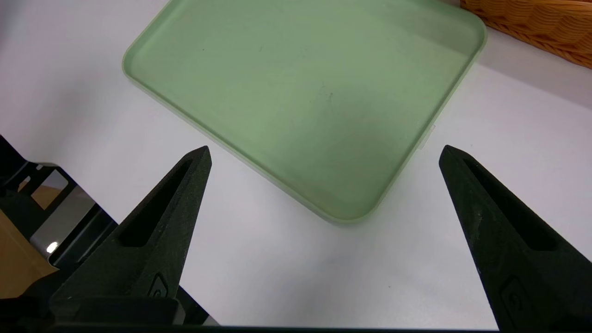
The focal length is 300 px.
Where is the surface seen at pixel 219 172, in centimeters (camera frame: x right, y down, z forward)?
(-8.7, 0.4, 33.4)

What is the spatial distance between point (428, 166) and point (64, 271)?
411 millimetres

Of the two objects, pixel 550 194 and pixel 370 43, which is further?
pixel 370 43

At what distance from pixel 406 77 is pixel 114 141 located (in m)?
0.36

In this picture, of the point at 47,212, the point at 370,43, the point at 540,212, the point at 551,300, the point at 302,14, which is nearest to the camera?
the point at 551,300

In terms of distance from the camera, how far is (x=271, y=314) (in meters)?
0.28

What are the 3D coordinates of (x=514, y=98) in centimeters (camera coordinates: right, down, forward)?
(21.8, -7.1, 29.9)

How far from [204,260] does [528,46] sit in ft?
1.33

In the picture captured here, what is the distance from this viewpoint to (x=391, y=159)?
0.30 metres

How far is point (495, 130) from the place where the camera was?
0.29 meters

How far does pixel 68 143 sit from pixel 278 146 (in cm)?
28.4

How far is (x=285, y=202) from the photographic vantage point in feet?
1.02

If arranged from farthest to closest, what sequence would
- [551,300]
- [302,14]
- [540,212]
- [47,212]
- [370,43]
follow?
[47,212], [302,14], [370,43], [540,212], [551,300]

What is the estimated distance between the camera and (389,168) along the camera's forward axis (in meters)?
0.30

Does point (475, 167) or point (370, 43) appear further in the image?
point (370, 43)

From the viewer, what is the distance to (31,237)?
468mm

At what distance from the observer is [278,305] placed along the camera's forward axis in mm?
282

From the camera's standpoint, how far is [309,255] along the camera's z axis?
0.29 metres

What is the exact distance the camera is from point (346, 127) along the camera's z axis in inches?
12.60

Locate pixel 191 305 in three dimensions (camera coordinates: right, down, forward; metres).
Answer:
(-0.108, 0.138, 0.302)

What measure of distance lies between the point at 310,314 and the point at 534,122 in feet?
0.93

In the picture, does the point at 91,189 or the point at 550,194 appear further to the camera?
the point at 91,189

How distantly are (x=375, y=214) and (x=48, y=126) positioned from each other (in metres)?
0.44
